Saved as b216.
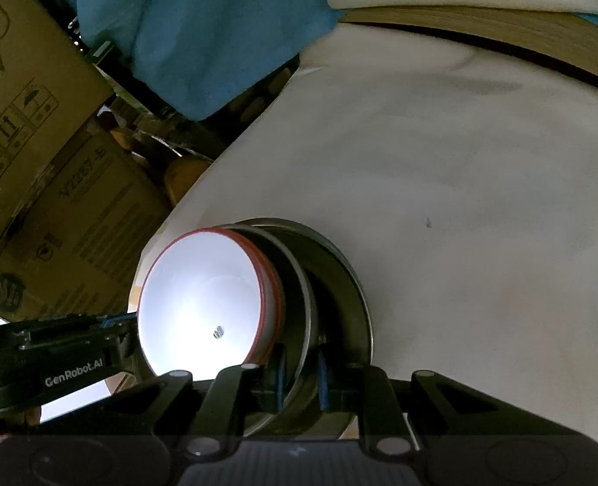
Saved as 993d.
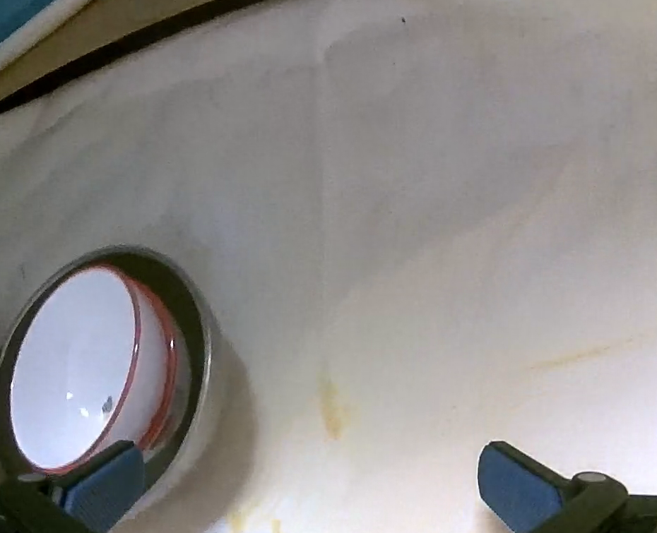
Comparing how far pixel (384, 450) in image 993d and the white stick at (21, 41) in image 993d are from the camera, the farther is the white stick at (21, 41) in image 993d.
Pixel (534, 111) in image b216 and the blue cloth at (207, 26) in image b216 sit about 9.5 inches from each other.
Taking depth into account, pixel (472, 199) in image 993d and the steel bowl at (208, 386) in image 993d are 5.6 inches apart.
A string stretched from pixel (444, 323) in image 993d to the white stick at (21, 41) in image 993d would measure 14.0 inches.
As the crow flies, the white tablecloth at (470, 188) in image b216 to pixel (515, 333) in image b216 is 3.7 inches.
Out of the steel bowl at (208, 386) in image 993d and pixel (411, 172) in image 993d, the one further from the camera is pixel (411, 172) in image 993d.
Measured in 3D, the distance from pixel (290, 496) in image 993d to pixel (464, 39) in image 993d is 10.2 inches.
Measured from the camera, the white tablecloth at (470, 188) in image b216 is 7.4 inches away.
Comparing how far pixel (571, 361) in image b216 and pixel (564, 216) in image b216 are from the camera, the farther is pixel (564, 216) in image b216.
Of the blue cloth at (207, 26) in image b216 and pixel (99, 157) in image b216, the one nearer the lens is the blue cloth at (207, 26) in image b216.
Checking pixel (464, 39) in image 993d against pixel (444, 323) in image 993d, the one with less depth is pixel (444, 323) in image 993d.
